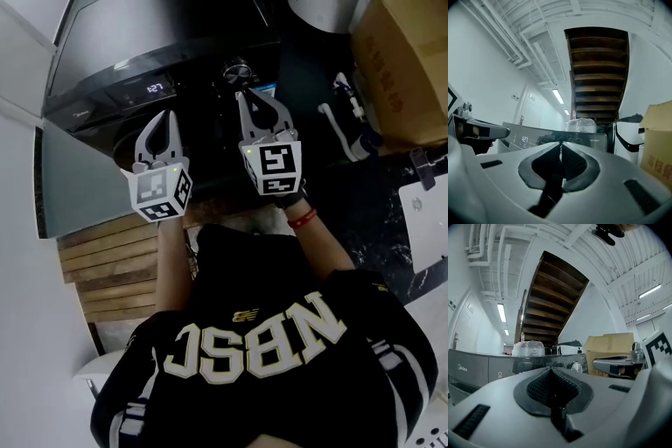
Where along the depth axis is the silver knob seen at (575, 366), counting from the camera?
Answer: about 23.2 centimeters
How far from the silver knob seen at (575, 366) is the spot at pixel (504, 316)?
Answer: about 283.0 centimeters
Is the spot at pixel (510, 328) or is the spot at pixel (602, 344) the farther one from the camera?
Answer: the spot at pixel (510, 328)
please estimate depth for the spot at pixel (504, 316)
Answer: about 191.0 centimeters
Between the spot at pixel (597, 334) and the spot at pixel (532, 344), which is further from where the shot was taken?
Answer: the spot at pixel (597, 334)
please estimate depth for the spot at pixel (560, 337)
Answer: about 223.9 centimeters
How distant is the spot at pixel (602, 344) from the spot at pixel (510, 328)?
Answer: about 433.9 centimeters
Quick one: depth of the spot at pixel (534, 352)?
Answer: about 96.1 centimeters
